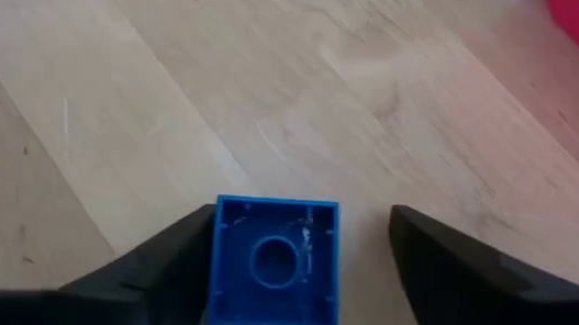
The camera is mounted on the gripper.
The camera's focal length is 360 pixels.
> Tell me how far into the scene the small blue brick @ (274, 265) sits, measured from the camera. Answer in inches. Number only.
3.7
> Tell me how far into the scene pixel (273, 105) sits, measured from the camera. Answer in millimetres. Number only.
120
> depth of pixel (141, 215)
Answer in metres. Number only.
0.107
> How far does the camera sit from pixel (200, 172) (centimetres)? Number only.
11.2
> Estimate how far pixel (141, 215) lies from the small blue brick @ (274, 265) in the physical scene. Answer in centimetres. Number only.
4.5
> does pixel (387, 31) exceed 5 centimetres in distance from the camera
yep
